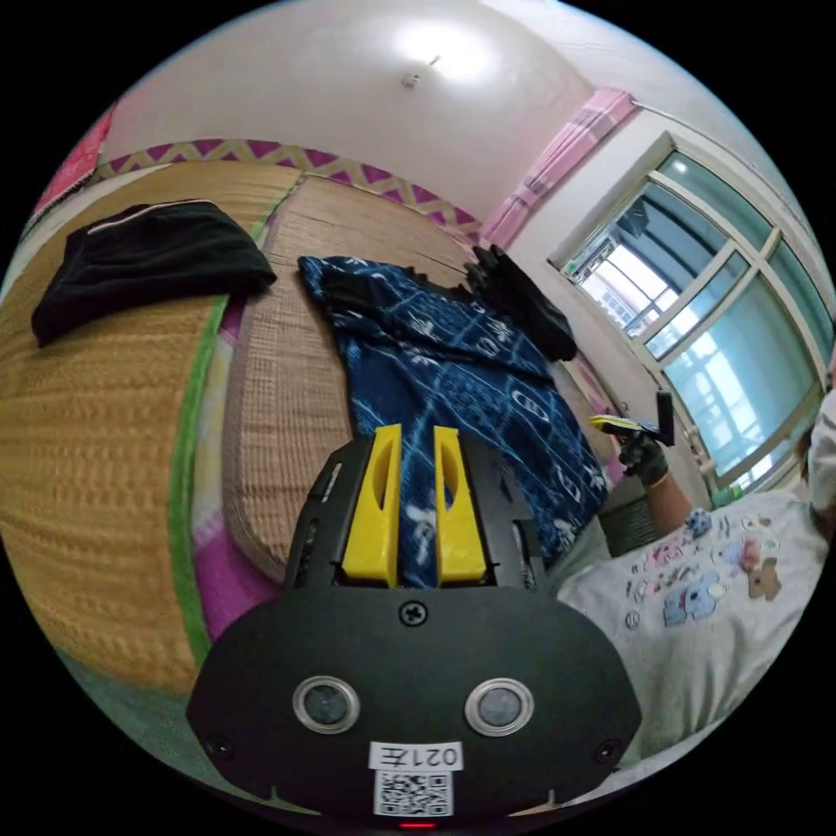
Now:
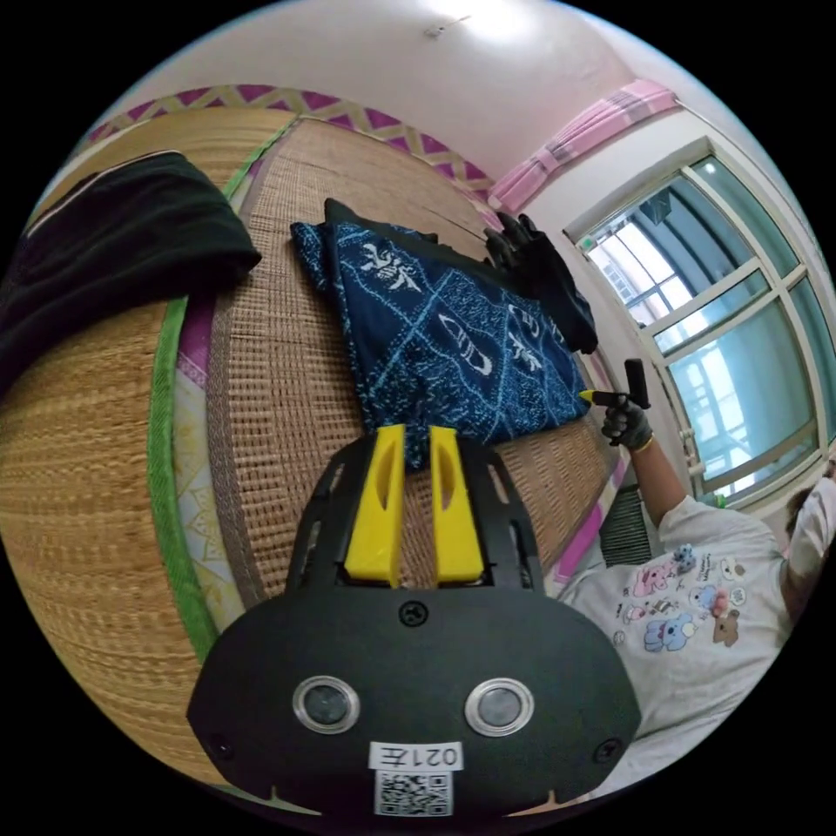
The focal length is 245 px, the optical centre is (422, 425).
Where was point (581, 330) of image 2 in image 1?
[556, 338]
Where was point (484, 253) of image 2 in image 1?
[459, 281]
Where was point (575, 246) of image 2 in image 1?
[559, 272]
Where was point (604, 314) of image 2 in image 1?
[593, 331]
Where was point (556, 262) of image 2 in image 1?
[522, 279]
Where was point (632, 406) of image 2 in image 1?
moved
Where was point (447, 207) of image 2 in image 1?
[431, 249]
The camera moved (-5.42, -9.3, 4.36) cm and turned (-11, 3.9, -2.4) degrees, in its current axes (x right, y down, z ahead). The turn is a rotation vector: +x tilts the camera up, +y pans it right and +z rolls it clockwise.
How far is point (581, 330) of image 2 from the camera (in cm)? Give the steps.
In image 1: (556, 338)
Lens distortion: too large to triangulate
Depth ≈ 50.5 cm
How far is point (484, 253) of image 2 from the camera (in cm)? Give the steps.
In image 1: (459, 281)
Lens distortion: too large to triangulate
Depth ≈ 49.5 cm
